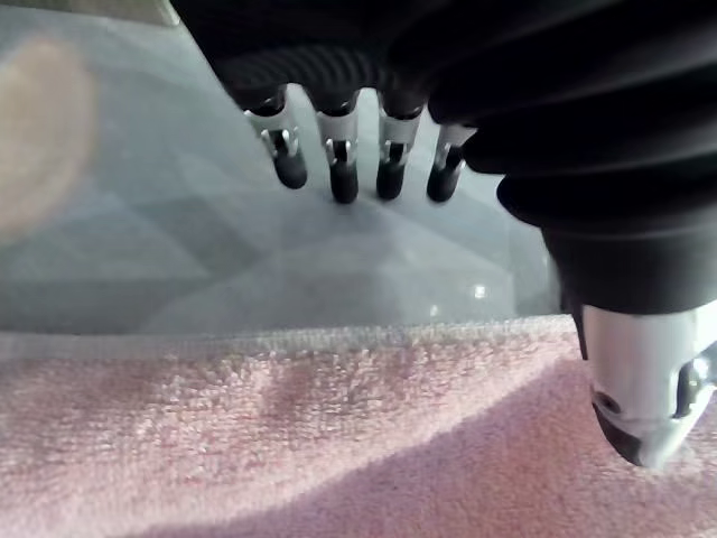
### What's the z-distance of the point at column 394, row 84 from the camera?
1) 10.2 cm
2) 7.0 cm
2

### How far is the point at column 668, row 136 from the point at column 458, row 57?
1) 1.9 cm
2) 0.7 cm
3) 1.1 cm
4) 3.3 cm
4

### Relative to the camera, is the point at column 569, row 229 nearer than the point at column 338, row 169?
1) Yes
2) No
1

### How far does the camera sit from the point at column 458, row 57?
1) 5.6 cm
2) 2.7 cm
3) 11.3 cm
4) 23.2 cm
1

### Estimate depth: the point at column 650, row 334.
1) 4.1 cm
2) 7.4 cm
2

### What's the distance to the point at column 329, row 189 from the camera position?
1) 18.1 cm
2) 8.5 cm
1

